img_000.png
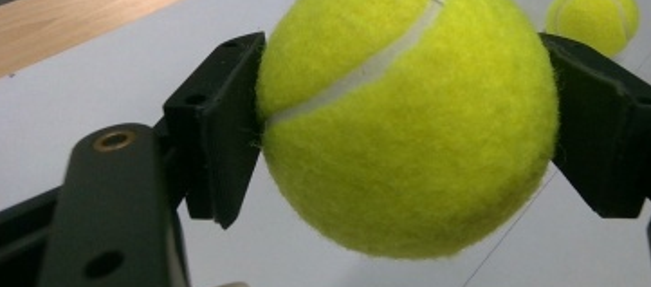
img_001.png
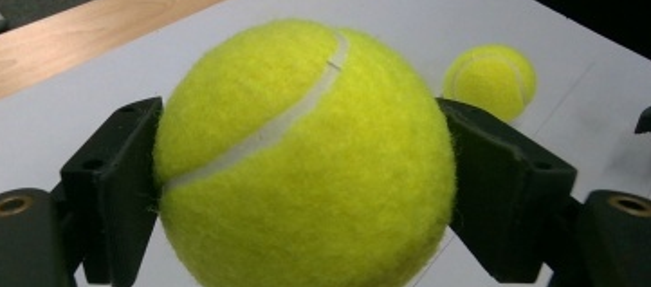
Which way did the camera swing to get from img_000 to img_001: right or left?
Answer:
right
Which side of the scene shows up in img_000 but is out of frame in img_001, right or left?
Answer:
left
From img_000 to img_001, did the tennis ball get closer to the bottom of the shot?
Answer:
yes
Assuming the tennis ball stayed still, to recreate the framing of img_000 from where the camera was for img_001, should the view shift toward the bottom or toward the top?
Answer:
toward the bottom
